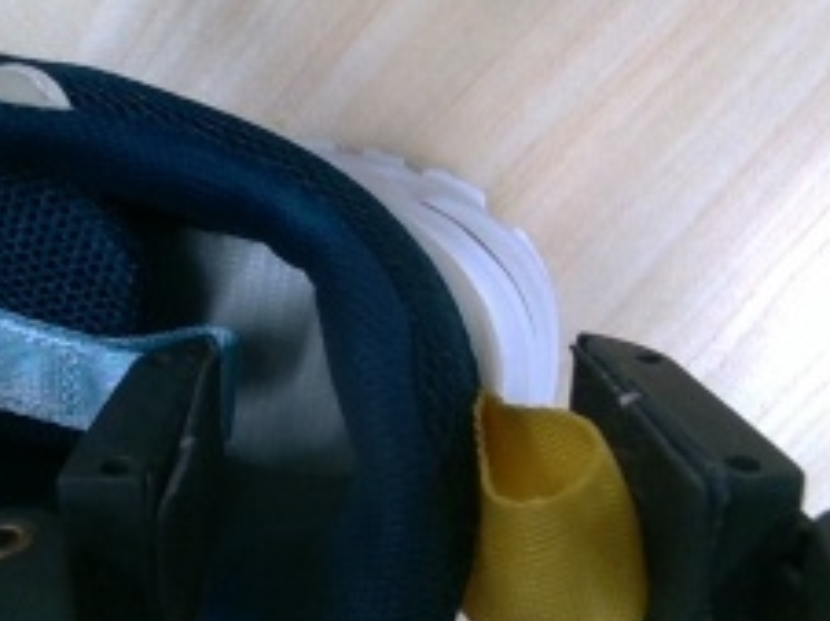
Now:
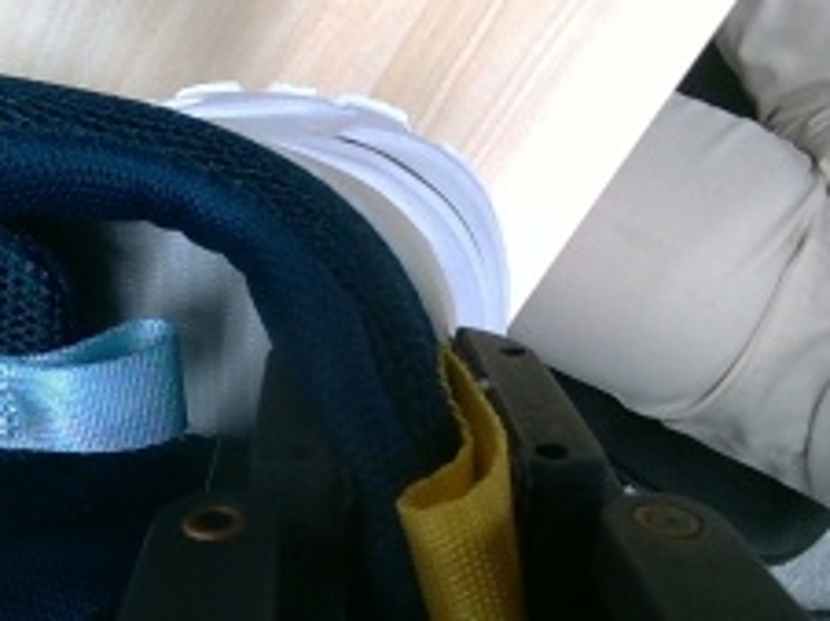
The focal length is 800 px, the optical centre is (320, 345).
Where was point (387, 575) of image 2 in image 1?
moved
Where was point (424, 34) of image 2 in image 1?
[749, 194]
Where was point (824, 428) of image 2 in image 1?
out of view
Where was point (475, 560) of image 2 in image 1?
moved
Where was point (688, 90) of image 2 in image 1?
out of view
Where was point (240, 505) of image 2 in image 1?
on the gripper
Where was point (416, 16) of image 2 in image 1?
[742, 161]
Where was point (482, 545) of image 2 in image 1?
moved
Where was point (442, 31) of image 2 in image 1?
[782, 192]
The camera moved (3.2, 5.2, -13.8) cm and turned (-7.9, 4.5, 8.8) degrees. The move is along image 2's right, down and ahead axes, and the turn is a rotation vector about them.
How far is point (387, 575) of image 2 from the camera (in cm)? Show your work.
Same point in image 1: it moved, so can't triangulate
Estimated depth ≈ 8.3 cm
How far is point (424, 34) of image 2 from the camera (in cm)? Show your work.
Same point in image 1: (749, 194)
Lens distortion: small
Corrected for the turn = (749, 194) rotated by (7.9, -4.5, -8.8) degrees = (651, 24)
Shift in x = 651 - 424 = 227 px
Pixels from centre = 651 - 320 = 331 px
Depth = (focal length · move right - pixels from centre · move ahead) / shift = (800 · 3.2 - 331 · (-13.8)) / 227 = (2560 - (-4567.8)) / 227 = 7127.8 / 227 = 31.4 cm
